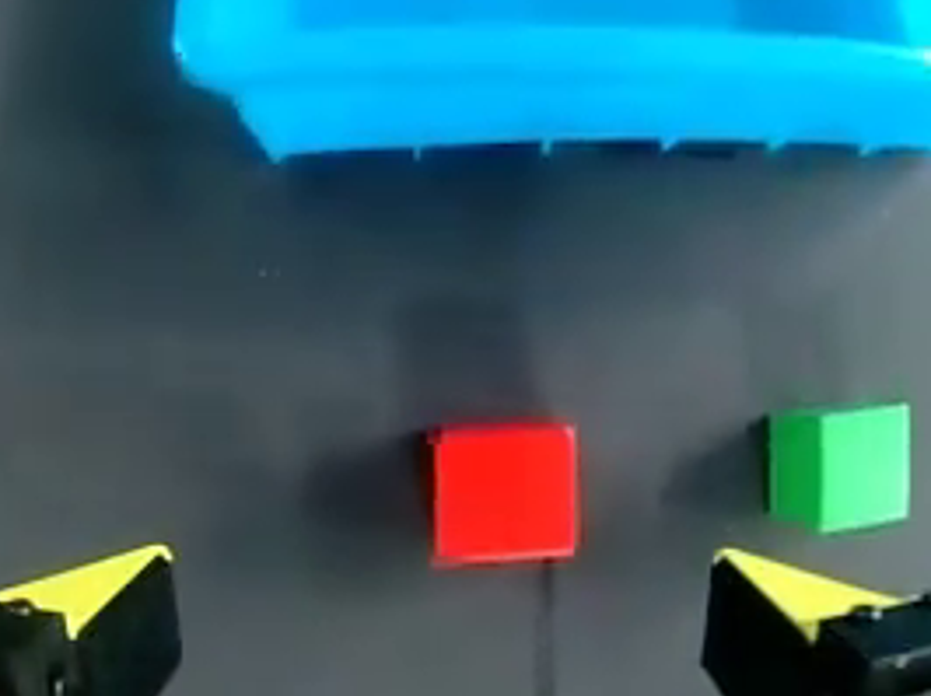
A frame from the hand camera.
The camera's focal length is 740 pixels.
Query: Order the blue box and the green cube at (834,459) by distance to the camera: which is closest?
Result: the blue box
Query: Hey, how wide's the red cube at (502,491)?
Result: 3.3 centimetres
